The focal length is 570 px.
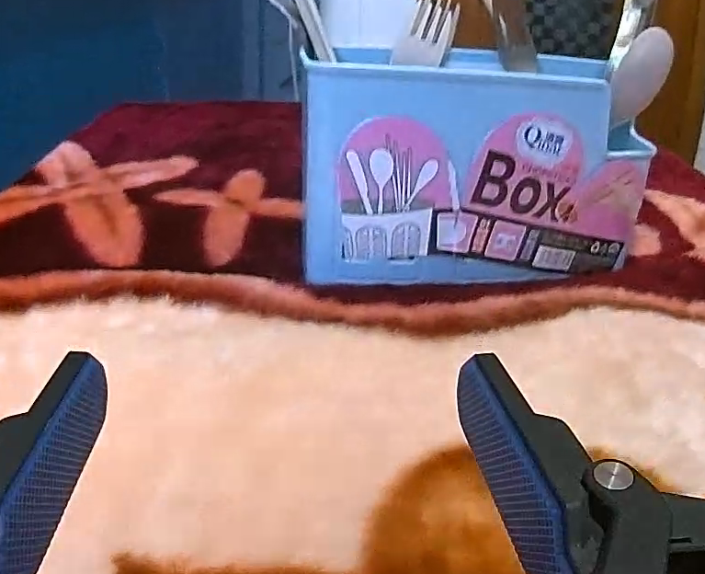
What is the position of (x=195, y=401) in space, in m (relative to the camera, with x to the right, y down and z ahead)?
(-0.056, 0.043, 0.199)

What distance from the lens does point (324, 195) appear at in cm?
25.9

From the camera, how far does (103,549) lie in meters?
0.144

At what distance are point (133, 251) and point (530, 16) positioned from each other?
1.373 metres

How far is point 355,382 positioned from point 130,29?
83.7 centimetres

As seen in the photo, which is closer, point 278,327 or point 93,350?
point 93,350

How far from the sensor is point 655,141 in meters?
1.404

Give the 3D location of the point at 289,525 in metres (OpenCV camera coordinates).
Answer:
(-0.017, 0.073, 0.161)

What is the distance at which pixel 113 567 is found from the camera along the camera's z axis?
5.49 inches

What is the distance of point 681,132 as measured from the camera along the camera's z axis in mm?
1366

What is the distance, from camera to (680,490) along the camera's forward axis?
0.556 feet

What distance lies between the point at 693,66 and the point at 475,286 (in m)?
1.443

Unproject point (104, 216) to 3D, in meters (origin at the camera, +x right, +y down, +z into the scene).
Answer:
(-0.147, -0.040, 0.313)

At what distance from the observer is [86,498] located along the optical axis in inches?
6.20

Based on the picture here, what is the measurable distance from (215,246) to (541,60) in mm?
210

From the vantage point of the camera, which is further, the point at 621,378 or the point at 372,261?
the point at 372,261

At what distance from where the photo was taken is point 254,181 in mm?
372

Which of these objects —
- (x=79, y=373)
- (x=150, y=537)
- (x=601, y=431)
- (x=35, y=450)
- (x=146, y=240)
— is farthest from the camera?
(x=146, y=240)

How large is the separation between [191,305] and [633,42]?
0.252m

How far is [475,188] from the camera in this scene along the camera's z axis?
0.257 metres

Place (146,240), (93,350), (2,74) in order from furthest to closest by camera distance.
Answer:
(2,74)
(146,240)
(93,350)

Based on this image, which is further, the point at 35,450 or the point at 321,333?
the point at 321,333

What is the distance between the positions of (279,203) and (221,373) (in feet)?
0.517
